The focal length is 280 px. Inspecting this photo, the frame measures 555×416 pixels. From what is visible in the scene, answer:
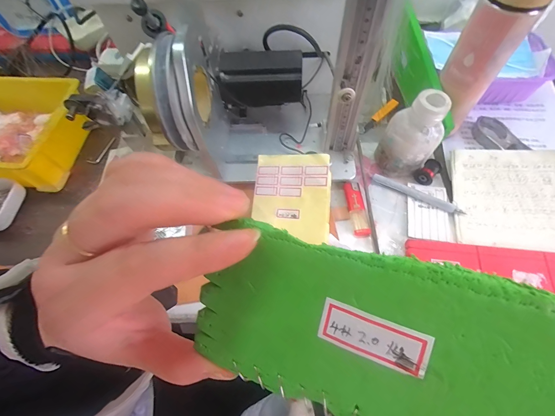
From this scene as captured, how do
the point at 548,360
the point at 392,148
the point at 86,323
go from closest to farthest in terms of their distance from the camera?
the point at 548,360 < the point at 86,323 < the point at 392,148

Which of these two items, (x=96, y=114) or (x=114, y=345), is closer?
(x=114, y=345)

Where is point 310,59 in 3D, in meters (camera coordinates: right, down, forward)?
(0.050, -0.223, 0.419)

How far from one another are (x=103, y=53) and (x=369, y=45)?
58.8cm

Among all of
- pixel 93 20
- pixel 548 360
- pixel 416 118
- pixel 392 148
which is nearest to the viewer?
pixel 548 360

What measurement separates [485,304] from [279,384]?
7.6 cm

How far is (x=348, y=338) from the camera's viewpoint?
0.095 m

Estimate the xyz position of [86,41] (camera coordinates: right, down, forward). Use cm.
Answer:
(-40.3, -35.2, 59.0)

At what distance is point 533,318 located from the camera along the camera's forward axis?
2.97 inches

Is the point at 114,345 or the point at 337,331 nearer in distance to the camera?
the point at 337,331

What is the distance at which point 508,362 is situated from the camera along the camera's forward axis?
0.257ft

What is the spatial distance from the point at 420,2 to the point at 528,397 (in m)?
0.751

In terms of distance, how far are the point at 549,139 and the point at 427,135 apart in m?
0.261

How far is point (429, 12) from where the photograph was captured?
23.61 inches

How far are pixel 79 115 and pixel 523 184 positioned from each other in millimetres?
611

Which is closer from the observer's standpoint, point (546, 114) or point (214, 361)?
point (214, 361)

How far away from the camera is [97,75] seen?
0.548 metres

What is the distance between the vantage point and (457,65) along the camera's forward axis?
35.5 cm

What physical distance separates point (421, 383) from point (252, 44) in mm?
462

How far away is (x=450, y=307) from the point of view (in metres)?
0.083

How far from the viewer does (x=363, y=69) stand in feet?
1.010

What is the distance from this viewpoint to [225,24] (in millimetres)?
376

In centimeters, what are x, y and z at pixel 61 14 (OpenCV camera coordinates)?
(-49.0, -43.8, 63.4)
